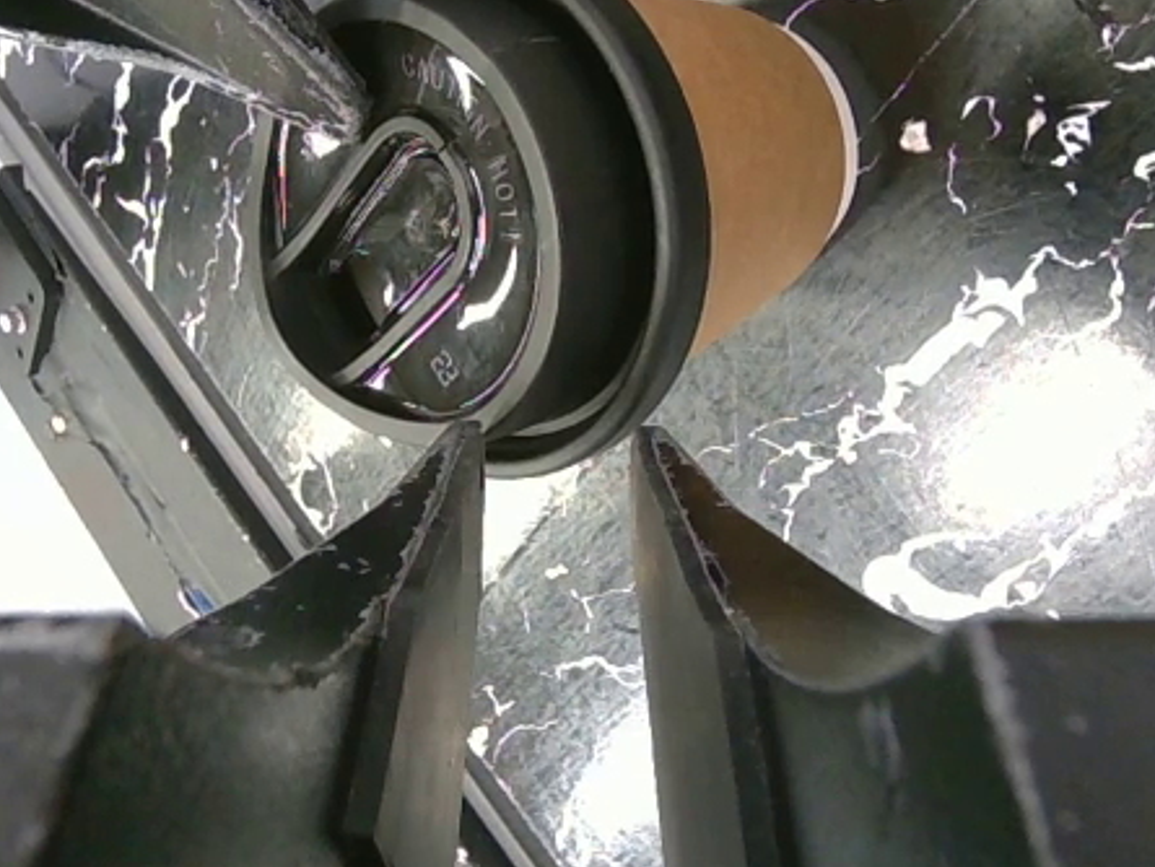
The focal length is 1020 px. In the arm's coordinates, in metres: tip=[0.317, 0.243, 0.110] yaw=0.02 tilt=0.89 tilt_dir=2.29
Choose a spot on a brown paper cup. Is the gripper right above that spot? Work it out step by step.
Brown paper cup: at (769, 105)
Going straight down, the gripper lands at: (574, 436)
Error right in the picture: about 0.003 m
Error up in the picture: about 0.047 m
Picture right, in the arm's axes = (cos(yaw), sin(yaw)) = (cos(0.02), sin(0.02)) = (1.000, 0.020)
Picture up, in the arm's axes = (-sin(yaw), cos(yaw)) = (-0.020, 1.000)
Move = error right * picture right + error up * picture up = 0.003 * (1.000, 0.020) + 0.047 * (-0.020, 1.000) = (0.002, 0.047) m
Target = tip + move = (0.317, 0.243) + (0.002, 0.047) = (0.319, 0.290) m
Length of the move = sqrt(0.002^2 + 0.047^2) = 0.047 m
Lined up (within 0.02 m)? 0.047 >= 0.02, so no
